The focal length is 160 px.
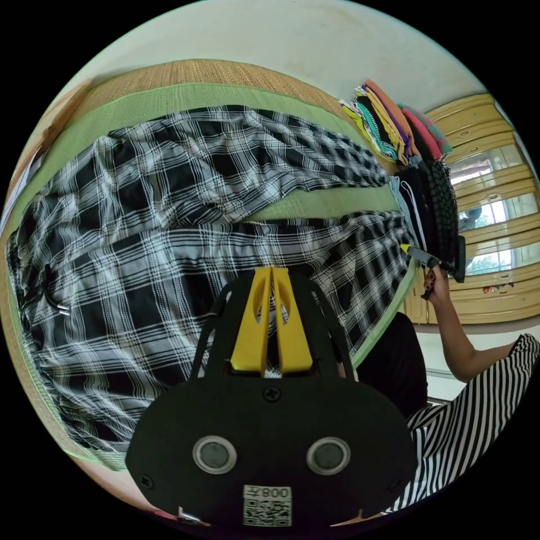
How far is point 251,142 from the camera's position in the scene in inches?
7.84

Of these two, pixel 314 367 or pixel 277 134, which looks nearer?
pixel 314 367

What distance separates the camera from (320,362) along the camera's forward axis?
61 millimetres

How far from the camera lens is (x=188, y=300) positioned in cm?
14.6

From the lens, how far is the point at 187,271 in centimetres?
14.8

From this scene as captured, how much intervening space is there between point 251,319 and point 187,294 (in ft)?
0.324

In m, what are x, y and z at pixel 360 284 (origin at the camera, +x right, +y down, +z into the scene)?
(0.165, 0.018, 0.265)

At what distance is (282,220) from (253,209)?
0.138ft

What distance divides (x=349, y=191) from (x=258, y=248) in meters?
0.264

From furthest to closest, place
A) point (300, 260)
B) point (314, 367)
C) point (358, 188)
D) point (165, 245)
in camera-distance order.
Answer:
point (358, 188), point (300, 260), point (165, 245), point (314, 367)

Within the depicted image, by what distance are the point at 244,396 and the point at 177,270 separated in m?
0.139

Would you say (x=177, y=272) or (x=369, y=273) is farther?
(x=369, y=273)

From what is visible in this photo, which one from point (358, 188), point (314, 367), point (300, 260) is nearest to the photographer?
point (314, 367)

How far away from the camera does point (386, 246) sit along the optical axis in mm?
336

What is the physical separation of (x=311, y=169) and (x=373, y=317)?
0.309 metres

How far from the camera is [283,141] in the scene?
0.233 m

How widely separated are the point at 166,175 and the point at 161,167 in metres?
0.016

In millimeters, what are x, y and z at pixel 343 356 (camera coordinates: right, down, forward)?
(34, 38, 64)

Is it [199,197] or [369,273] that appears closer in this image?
[199,197]

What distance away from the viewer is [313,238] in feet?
0.748

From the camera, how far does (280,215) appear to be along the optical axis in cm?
20.9

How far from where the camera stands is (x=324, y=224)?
24.1 cm

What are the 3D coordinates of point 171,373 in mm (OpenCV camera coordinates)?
(-104, 102, 127)
